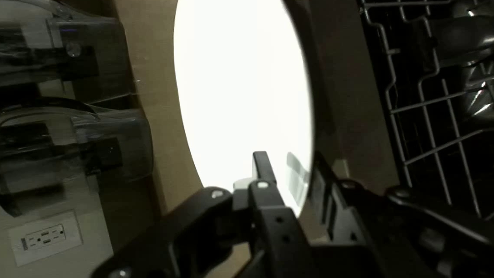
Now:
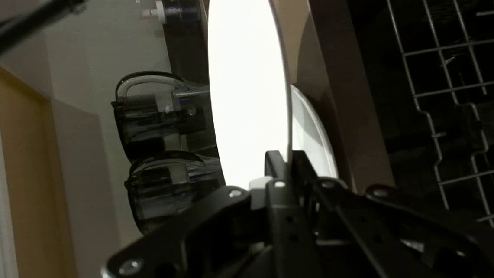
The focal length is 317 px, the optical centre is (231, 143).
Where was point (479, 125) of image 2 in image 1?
[434, 41]
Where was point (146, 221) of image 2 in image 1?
[15, 197]
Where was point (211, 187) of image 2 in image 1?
[108, 146]
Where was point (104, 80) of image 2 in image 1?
out of view
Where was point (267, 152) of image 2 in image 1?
moved
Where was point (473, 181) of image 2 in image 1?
[420, 110]
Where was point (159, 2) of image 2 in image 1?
out of view
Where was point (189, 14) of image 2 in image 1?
out of view
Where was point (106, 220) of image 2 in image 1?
out of view
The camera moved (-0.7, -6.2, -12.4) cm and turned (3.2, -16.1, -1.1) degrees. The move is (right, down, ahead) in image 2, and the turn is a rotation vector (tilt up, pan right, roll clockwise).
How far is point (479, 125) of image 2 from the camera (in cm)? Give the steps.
In image 1: (434, 41)
Lens distortion: small
Without the rotation = (434, 41) rotated by (-3.2, 16.1, 1.1) degrees = (589, 41)
Shift in x = 589 - 479 = 110 px
Pixels from centre = 589 - 231 = 358 px
Depth = (focal length * move right - pixels from centre * move ahead) / shift = (317 * (-0.7) - 358 * (-12.4)) / 110 = (-221.9 - (-4439.2)) / 110 = 4217.3 / 110 = 38.3 cm
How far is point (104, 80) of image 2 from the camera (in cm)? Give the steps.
In image 1: out of view, so can't triangulate
Depth ≈ 89.3 cm
